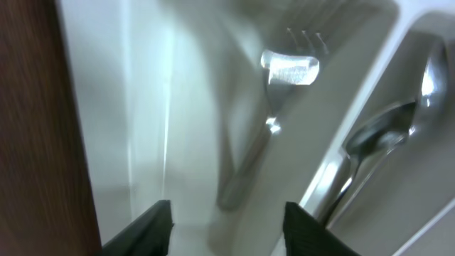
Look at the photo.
To be in line with the spoon at pixel (387, 131), the fingertips should slide 0.11 m to the right.
In the left-right direction, the fork at pixel (266, 135) is displaced from the claw by 0.03 m to the right.
The spoon at pixel (387, 131) appears at a camera distance of 0.15 m.
